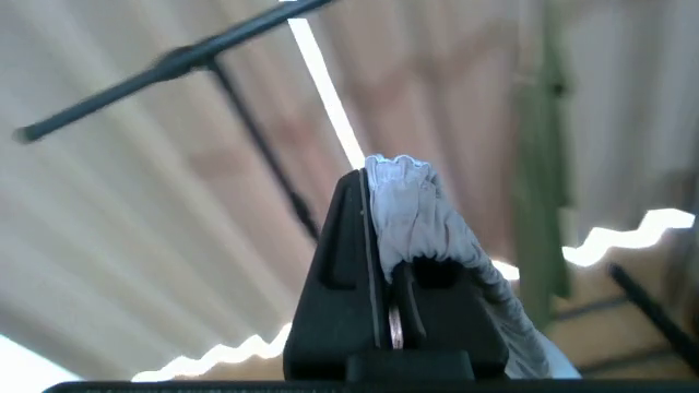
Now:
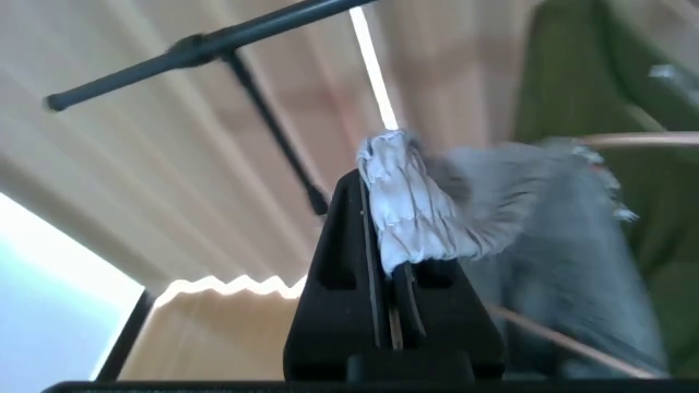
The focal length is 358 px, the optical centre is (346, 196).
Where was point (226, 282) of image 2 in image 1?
[198, 358]
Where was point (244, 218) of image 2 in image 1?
[214, 275]
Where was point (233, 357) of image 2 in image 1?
out of view
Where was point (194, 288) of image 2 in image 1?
[160, 377]
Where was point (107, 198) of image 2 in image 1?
[59, 276]
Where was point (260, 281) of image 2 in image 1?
[237, 345]
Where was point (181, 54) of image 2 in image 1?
[169, 63]
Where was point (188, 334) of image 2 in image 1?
out of view
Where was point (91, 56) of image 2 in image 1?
[51, 114]
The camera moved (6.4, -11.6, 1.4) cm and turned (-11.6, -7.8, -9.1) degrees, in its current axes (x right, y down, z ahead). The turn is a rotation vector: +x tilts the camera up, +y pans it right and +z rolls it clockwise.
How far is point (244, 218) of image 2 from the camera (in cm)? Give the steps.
Match in image 1: (214, 275)
Lens distortion: small
Corrected for the turn = (214, 275) rotated by (11.6, 7.8, 9.1) degrees = (264, 183)
Parallax in y = 183 − 218 = -35 px
Pixels from centre = 183 − 196 = -13 px
Depth = (focal length × move down − pixels from centre × move ahead) ÷ parallax = (358 × (-11.6) − (-13) × 1.4) ÷ (-35) = (-4152.8 − (-18.2)) ÷ (-35) = -4134.6 ÷ (-35) = 118.1 cm
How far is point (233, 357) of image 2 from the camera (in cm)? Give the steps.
Match in image 1: out of view, so can't triangulate
Estimated depth ≈ 143.1 cm
